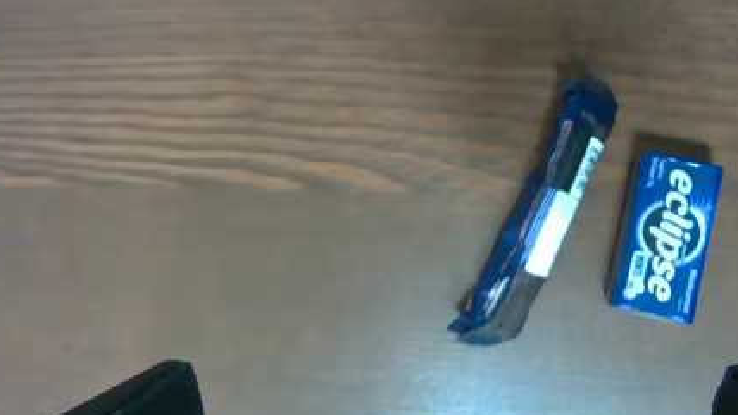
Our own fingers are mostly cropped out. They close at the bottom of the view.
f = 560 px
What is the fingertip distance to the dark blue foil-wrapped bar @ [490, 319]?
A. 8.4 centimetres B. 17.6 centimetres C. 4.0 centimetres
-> B. 17.6 centimetres
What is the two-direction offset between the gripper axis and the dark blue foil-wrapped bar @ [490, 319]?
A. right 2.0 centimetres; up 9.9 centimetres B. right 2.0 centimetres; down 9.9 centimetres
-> B. right 2.0 centimetres; down 9.9 centimetres
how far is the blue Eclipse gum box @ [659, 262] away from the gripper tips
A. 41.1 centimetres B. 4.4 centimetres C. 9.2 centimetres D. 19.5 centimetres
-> D. 19.5 centimetres
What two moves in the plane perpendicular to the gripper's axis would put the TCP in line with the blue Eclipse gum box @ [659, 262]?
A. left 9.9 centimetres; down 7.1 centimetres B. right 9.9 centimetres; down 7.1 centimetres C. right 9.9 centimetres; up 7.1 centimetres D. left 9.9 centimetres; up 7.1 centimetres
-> B. right 9.9 centimetres; down 7.1 centimetres
